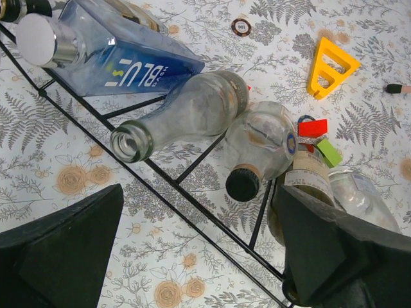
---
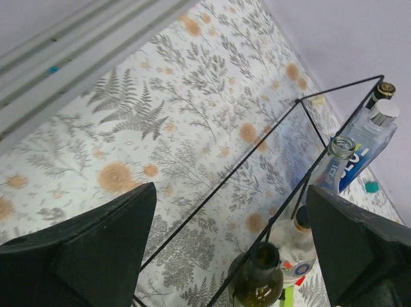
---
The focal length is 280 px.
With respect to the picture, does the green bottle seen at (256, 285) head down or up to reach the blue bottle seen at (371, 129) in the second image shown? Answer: Up
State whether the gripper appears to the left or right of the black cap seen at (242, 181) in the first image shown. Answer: Left
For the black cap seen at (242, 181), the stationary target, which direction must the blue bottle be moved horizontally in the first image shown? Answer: Right
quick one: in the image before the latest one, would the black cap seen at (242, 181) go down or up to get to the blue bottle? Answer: Up
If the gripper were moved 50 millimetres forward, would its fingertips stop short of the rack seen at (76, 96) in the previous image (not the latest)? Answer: Yes
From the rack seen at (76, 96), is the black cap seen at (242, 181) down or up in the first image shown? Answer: Down
